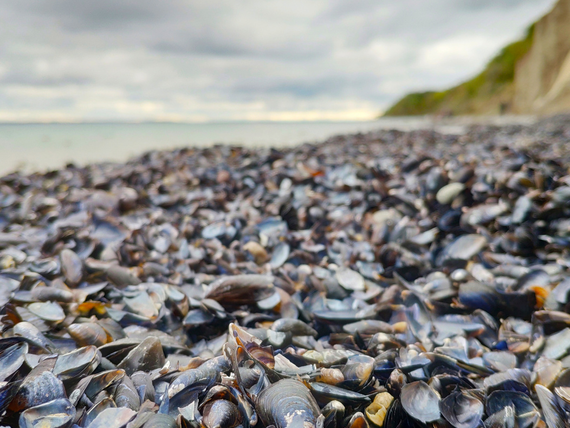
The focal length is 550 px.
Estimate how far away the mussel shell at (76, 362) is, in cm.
41.0
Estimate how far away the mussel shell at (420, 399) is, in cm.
39.1
